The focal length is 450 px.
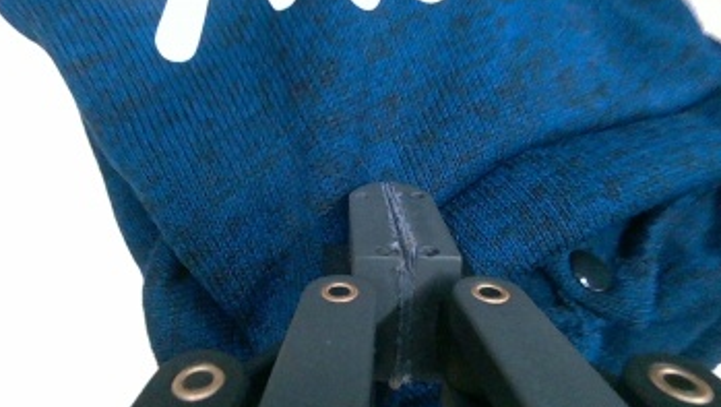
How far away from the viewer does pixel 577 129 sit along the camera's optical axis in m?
0.128

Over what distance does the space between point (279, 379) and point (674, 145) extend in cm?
11.7

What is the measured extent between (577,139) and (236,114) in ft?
0.307

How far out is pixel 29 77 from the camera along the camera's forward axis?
0.145 m

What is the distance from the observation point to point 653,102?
140 mm

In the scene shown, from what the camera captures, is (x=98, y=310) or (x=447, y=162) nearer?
(x=447, y=162)

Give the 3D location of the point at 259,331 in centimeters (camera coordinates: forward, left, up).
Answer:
(9.7, 2.2, -2.8)

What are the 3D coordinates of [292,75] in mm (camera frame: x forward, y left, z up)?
(119, 18, 34)

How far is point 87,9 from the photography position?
106 millimetres

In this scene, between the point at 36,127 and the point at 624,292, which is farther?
the point at 36,127

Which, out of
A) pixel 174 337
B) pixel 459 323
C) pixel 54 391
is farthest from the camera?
pixel 54 391

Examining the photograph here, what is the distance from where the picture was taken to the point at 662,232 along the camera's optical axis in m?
0.117

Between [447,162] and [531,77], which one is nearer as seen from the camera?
[447,162]

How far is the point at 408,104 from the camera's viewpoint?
0.124 meters

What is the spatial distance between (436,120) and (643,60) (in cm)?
7.7

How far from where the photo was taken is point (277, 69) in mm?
118

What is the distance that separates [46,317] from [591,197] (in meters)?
0.151

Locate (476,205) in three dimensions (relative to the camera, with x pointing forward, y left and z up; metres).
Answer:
(0.103, -0.026, 0.000)

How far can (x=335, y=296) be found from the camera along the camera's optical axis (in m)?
0.072

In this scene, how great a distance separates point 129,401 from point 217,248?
0.066m

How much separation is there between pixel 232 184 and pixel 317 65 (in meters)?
0.039

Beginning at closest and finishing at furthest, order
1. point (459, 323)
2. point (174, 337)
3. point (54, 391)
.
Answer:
point (459, 323) < point (174, 337) < point (54, 391)

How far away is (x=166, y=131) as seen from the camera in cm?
10.9
